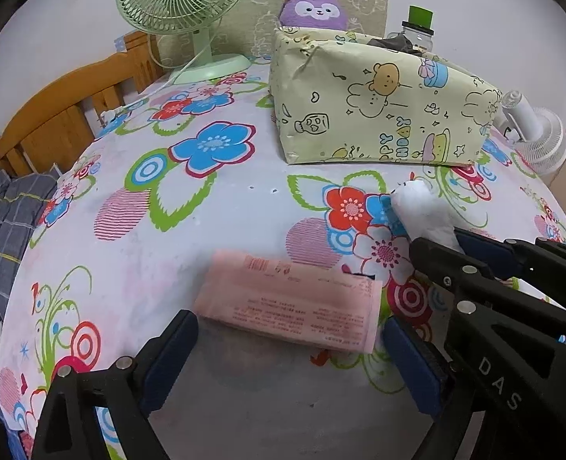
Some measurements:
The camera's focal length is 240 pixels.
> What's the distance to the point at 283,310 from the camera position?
The camera is separated from the point at 283,310 by 108 mm.
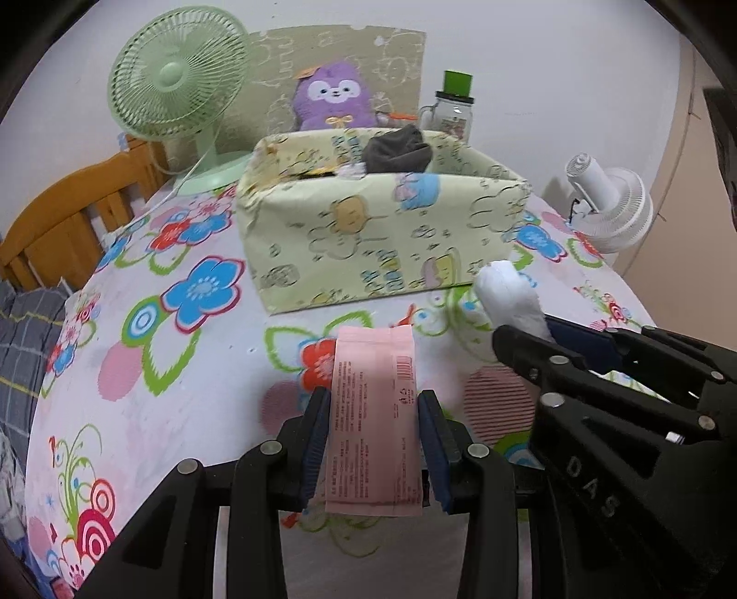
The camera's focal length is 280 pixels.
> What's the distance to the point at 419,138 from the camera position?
The camera is separated from the point at 419,138 by 220 mm.
